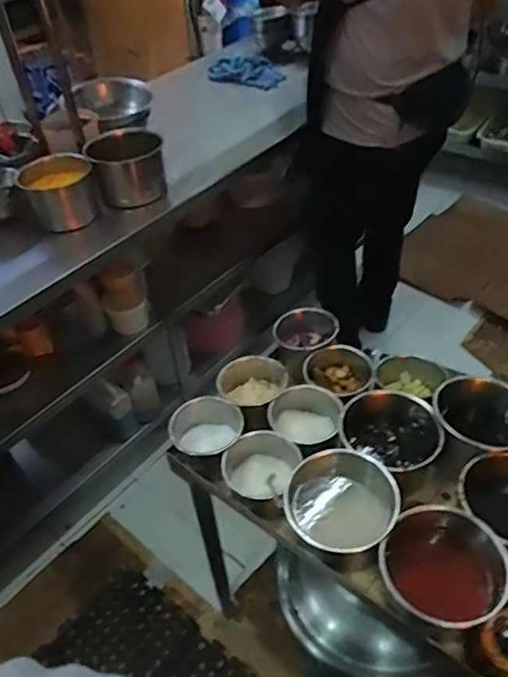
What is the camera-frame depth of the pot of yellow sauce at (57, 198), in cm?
129.9
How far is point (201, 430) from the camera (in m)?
0.895
